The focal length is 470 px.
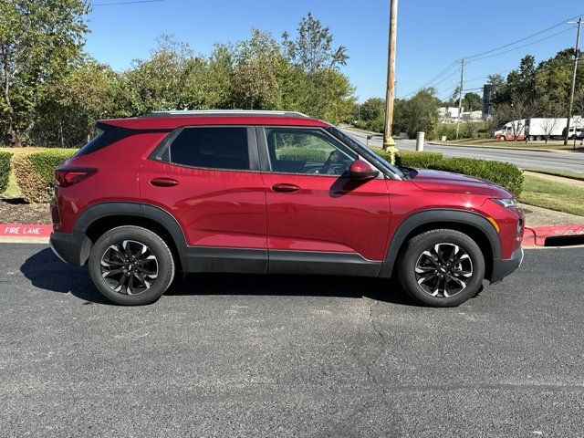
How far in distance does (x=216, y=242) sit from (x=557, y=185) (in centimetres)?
1221

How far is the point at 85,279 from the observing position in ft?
17.4

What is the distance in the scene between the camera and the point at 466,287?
14.4 ft

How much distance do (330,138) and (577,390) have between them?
8.96 feet

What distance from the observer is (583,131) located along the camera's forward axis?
155ft

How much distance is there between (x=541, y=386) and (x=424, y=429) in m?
1.01

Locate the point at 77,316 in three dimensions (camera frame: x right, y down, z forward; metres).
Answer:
(-1.97, 0.89, 4.27)

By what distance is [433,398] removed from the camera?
2969mm

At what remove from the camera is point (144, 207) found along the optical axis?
14.1ft

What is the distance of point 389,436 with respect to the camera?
2.60 m

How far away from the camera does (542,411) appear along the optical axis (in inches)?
111

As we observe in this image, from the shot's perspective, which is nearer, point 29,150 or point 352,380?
point 352,380

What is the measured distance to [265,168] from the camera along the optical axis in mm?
4293

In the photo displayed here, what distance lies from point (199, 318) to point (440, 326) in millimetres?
2139

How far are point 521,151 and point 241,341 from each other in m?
41.3

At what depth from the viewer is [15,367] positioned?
131 inches

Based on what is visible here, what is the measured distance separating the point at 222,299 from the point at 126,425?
2076 millimetres

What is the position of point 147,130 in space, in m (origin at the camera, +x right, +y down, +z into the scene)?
(-1.36, -0.83, 4.40)

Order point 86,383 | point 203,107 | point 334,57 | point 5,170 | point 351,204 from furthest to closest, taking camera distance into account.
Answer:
point 334,57, point 203,107, point 5,170, point 351,204, point 86,383

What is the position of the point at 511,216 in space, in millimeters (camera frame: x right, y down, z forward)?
(2015, -21, 4289)

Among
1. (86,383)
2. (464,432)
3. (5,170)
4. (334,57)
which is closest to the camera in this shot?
(464,432)

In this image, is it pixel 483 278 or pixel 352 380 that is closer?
pixel 352 380

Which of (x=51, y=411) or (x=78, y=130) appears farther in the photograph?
(x=78, y=130)
